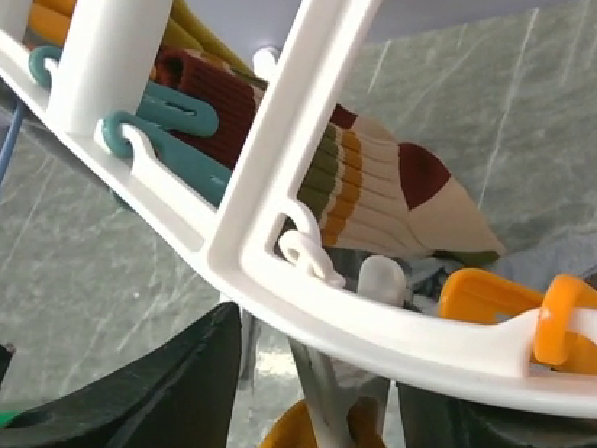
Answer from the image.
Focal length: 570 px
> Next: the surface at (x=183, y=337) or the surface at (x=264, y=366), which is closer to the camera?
The surface at (x=183, y=337)
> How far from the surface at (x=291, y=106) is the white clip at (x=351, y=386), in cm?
5.8 centimeters
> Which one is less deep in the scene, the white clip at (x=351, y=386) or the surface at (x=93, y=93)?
The white clip at (x=351, y=386)
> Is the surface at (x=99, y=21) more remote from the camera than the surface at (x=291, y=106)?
Yes
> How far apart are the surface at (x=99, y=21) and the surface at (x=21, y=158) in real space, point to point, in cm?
83.5 centimeters
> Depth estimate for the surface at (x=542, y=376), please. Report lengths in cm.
7.0 centimeters
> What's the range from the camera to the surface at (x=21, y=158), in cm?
89.2 centimeters
